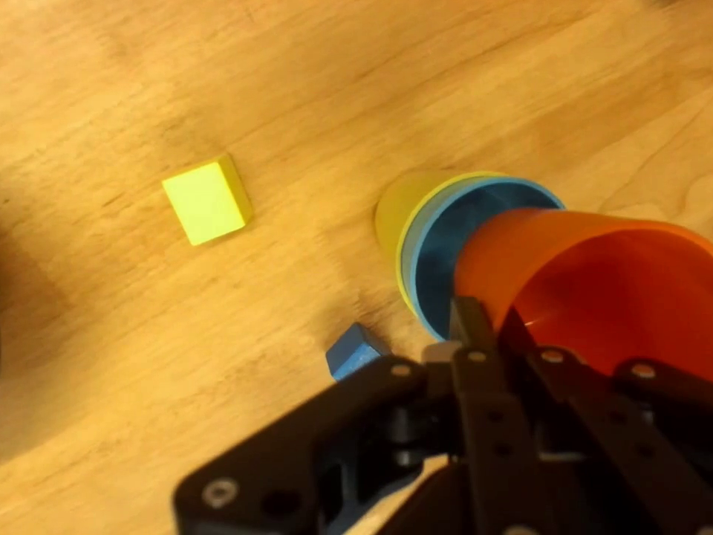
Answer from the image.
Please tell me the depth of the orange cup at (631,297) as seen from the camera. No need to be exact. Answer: Its depth is about 0.20 m.
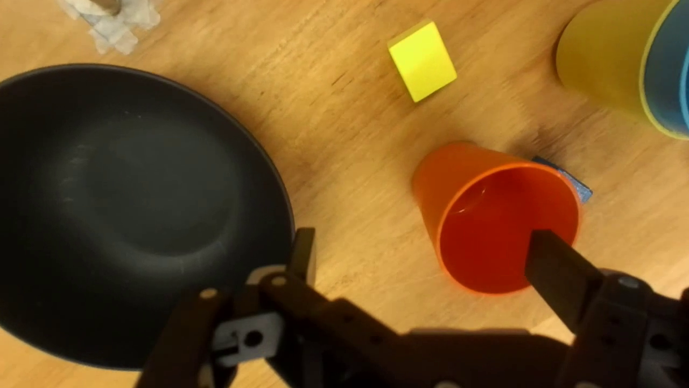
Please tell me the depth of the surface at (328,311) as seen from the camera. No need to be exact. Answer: Its depth is about 0.09 m.
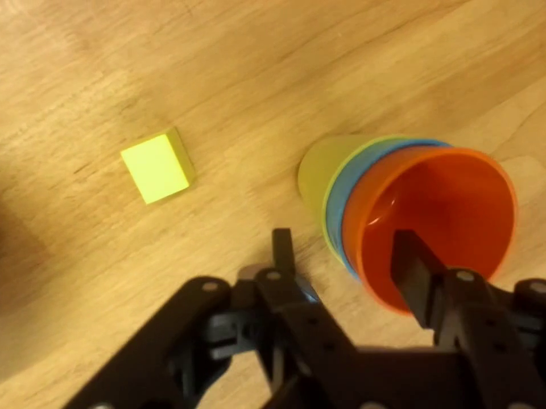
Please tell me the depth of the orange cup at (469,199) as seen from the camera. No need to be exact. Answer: Its depth is about 0.21 m.
